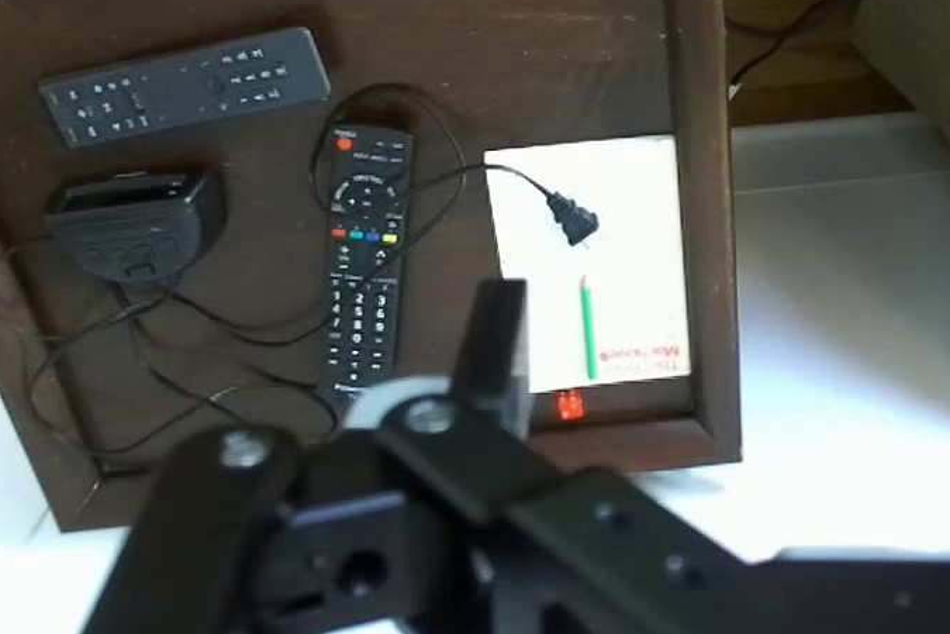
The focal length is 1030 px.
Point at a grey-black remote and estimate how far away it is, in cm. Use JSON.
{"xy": [186, 88], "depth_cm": 62.0}
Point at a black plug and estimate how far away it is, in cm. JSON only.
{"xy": [572, 220], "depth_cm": 68.1}
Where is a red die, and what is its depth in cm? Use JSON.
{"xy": [569, 406], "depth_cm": 75.4}
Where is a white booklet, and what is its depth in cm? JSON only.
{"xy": [629, 281], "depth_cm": 70.8}
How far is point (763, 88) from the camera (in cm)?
136.4
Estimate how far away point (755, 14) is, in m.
1.328
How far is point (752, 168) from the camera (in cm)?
124.6
